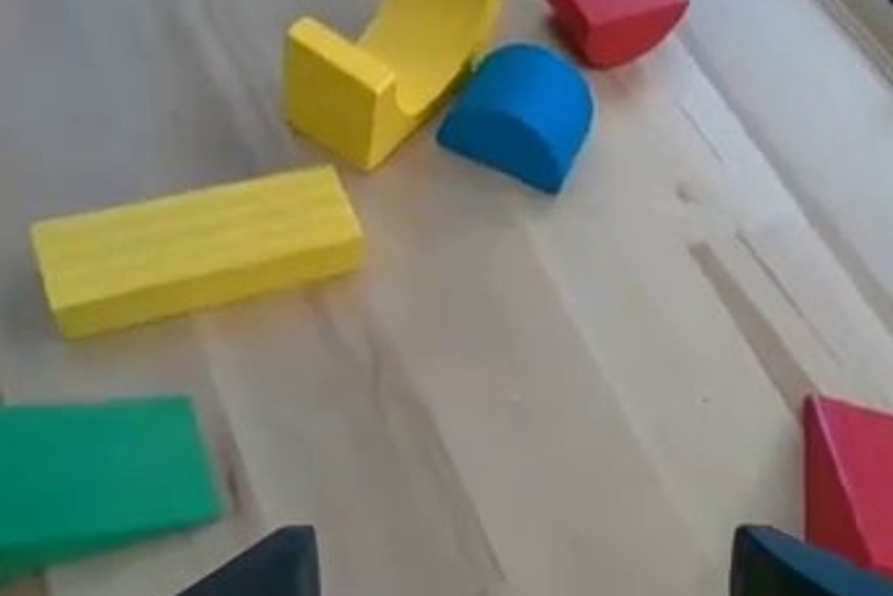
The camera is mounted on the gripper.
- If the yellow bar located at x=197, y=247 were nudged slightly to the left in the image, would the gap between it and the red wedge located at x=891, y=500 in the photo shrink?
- no
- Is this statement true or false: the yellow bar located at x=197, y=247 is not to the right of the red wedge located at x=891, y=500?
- true
